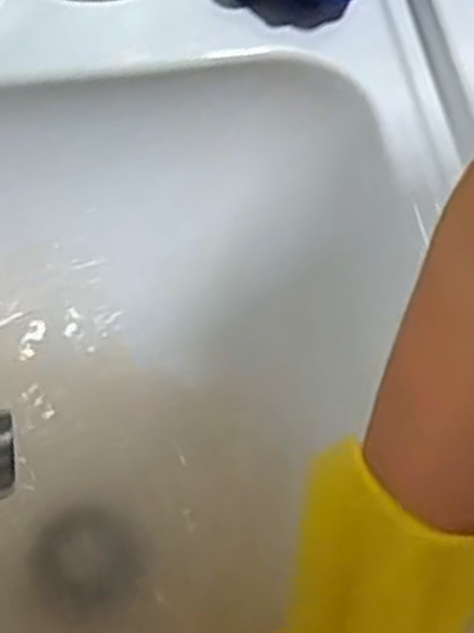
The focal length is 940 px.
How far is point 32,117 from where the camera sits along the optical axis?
0.509 meters

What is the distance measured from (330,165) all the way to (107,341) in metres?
0.168

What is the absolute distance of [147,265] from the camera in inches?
22.02

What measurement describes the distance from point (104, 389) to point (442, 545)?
24.3cm

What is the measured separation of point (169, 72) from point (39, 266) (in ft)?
0.452

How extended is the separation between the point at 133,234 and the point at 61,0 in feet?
0.455

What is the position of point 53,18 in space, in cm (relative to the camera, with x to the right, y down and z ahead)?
(-10.3, -16.6, 51.3)

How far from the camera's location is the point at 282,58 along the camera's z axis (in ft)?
1.725

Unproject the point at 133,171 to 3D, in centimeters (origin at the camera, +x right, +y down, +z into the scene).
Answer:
(-6.0, -8.5, 54.0)

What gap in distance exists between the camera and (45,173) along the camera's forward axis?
1.739ft

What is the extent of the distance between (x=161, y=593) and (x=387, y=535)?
0.188 metres

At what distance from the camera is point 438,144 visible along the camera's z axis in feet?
1.743

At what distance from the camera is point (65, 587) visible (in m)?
0.503

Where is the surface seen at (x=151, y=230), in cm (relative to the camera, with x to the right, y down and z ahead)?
(-5.1, -5.1, 55.5)

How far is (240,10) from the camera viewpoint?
1.722 ft

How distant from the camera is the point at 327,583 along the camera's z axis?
0.368m

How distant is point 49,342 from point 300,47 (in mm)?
224

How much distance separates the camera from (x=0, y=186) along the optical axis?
52.6 centimetres
